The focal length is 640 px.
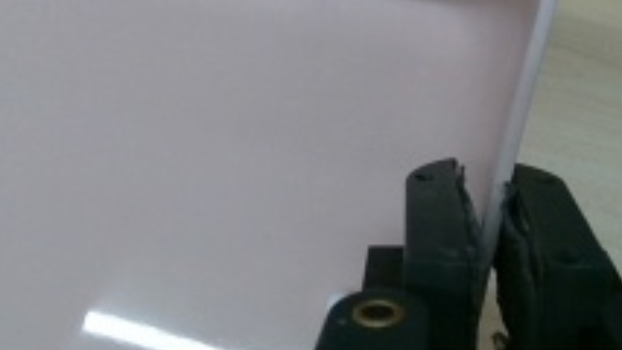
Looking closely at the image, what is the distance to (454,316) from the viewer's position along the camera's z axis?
77mm

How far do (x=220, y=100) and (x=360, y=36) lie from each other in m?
0.046

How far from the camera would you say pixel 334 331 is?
69 millimetres

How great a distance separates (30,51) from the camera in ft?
0.724

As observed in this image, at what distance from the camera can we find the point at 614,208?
21.8 cm

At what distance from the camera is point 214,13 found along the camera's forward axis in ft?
0.670

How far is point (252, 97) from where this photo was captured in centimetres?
19.5

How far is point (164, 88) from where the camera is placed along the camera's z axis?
20.4 cm

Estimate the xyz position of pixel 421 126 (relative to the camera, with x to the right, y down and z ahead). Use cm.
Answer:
(3.1, -1.3, 17.5)

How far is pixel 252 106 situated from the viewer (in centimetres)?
19.5

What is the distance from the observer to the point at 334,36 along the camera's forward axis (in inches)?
7.48

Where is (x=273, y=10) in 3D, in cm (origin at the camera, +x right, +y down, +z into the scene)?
(-1.1, -5.0, 19.8)

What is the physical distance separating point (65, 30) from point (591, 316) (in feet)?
0.637

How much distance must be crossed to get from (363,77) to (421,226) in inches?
4.12

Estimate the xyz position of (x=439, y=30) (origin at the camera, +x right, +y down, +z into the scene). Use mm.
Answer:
(37, -42, 179)

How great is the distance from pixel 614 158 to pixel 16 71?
8.17 inches
